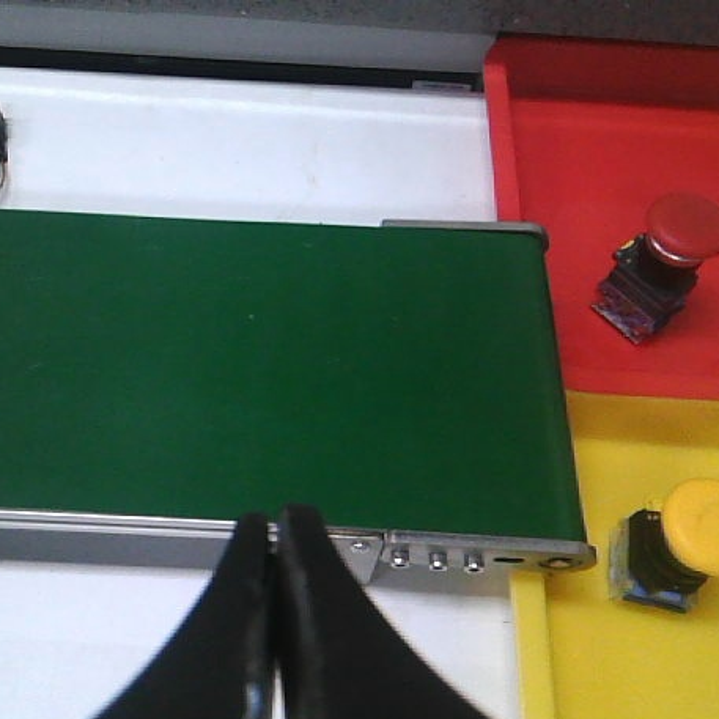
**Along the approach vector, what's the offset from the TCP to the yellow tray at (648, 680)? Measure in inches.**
6.6 in

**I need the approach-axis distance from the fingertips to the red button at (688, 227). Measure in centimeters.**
26.1 cm

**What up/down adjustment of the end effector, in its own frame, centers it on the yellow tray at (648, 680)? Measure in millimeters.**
down: 174 mm

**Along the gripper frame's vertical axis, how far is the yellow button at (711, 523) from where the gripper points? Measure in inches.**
down: 3.4 in

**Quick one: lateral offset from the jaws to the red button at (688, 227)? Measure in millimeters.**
right: 187 mm

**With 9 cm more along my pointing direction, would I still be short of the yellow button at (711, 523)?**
yes

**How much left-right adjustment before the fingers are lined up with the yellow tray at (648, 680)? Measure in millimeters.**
right: 156 mm

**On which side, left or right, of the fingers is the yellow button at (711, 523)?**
right

